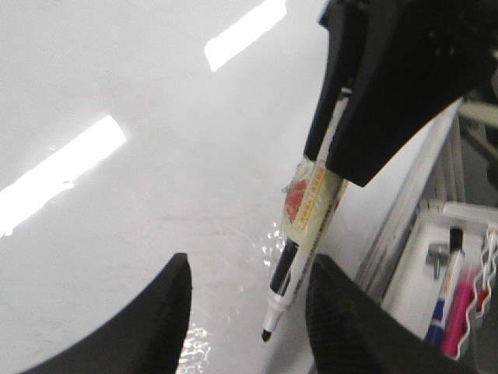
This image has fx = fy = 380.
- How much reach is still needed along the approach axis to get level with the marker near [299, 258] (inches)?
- About 2.2 inches.
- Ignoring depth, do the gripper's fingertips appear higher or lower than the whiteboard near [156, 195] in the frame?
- Lower.
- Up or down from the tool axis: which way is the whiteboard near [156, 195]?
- Down.
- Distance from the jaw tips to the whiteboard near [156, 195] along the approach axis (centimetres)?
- About 13.9 centimetres.
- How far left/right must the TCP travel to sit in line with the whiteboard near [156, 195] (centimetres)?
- Left 6.0 centimetres.
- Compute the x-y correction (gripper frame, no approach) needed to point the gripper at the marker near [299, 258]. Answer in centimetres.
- Right 2.5 centimetres / down 2.9 centimetres.
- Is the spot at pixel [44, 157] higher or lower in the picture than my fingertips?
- Higher.
